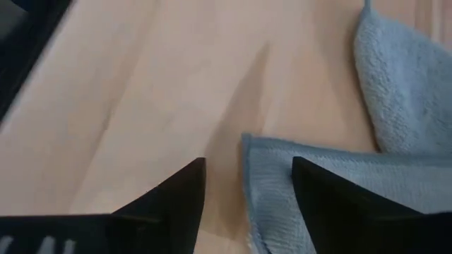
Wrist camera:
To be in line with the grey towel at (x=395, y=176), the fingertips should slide 8.1 cm to the right.
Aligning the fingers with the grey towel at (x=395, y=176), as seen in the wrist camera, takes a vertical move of 1.3 cm down.
